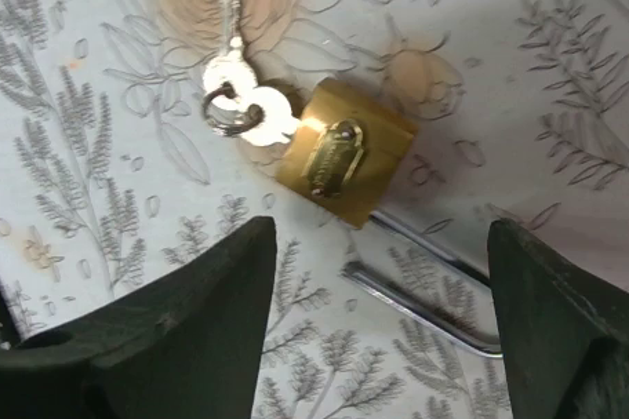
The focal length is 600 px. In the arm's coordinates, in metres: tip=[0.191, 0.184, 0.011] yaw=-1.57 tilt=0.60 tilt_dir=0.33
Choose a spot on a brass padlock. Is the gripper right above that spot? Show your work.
Brass padlock: pixel (351, 152)
Where the gripper would land: (388, 218)
Gap right in the image: about -0.007 m
Gap up in the image: about 0.021 m
Image right, in the arm's axes = (cos(yaw), sin(yaw)) = (cos(-1.57), sin(-1.57)) = (0.001, -1.000)
Image up, in the arm's axes = (-sin(yaw), cos(yaw)) = (1.000, 0.001)
Move = gap right * image right + gap up * image up = -0.007 * (0.001, -1.000) + 0.021 * (1.000, 0.001) = (0.021, 0.007) m
Goal = tip + move = (0.191, 0.184) + (0.021, 0.007) = (0.212, 0.191) m
Length of the move = sqrt(0.021^2 + 0.007^2) = 0.022 m
Lined up (within 0.02 m)? 0.022 >= 0.02, so no
